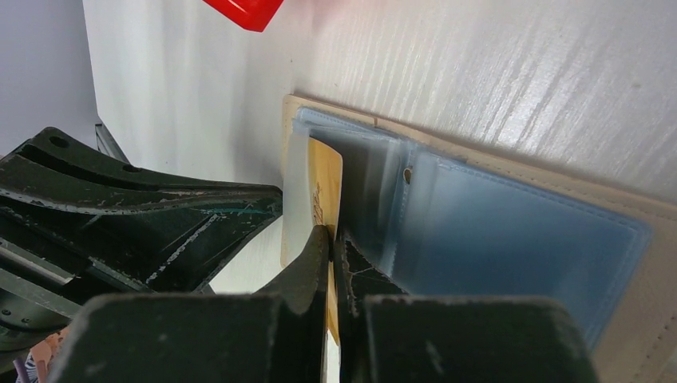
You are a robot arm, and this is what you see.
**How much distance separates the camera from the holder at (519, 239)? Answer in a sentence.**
The camera is separated from the holder at (519, 239) by 0.100 m.

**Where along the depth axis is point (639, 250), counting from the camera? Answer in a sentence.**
The photo places point (639, 250) at a depth of 0.081 m.

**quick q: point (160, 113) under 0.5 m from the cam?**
Yes

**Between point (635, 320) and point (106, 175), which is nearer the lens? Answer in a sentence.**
Of the two, point (106, 175) and point (635, 320), the one nearest the camera is point (635, 320).

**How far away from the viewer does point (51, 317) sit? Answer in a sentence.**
The range from the camera to point (51, 317) is 0.167 m.

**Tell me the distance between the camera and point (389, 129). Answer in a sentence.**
Measured from the camera, point (389, 129) is 0.133 m away.

